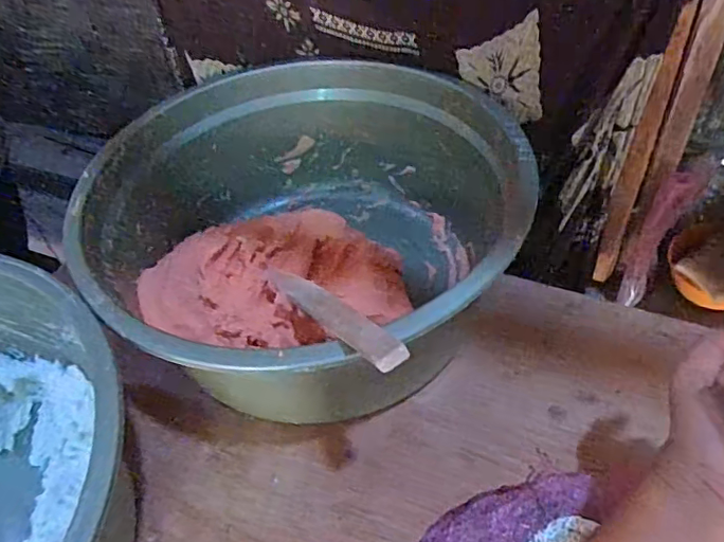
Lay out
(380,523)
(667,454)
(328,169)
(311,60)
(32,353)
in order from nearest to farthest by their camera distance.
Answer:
1. (667,454)
2. (380,523)
3. (32,353)
4. (311,60)
5. (328,169)

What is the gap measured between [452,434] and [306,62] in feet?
1.473

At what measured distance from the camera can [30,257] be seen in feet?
2.696

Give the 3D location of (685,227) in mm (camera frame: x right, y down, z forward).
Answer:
(390, -53, 717)

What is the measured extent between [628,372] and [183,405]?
42.7 cm

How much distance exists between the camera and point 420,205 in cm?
74.4

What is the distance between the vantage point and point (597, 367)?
0.578 m

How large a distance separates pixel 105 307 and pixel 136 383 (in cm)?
15.9

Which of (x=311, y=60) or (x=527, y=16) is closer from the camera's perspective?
(x=527, y=16)

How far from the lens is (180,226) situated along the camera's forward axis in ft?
2.325

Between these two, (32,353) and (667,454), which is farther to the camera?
(32,353)

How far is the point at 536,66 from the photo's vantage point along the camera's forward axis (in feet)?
1.850

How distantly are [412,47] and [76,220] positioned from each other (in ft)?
1.267

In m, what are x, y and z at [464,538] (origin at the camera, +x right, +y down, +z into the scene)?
(0.081, 0.213, 0.475)

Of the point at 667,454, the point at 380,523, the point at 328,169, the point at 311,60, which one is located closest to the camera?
the point at 667,454

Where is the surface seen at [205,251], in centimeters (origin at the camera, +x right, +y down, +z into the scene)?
(-15.4, -1.9, 58.7)

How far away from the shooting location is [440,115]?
2.182 ft

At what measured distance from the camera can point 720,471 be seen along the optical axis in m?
0.360

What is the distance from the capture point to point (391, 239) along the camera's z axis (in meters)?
0.711

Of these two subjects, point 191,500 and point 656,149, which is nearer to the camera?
point 191,500

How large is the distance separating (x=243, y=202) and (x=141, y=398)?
294 mm

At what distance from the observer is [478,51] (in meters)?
0.596

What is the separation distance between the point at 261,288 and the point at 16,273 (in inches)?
8.16
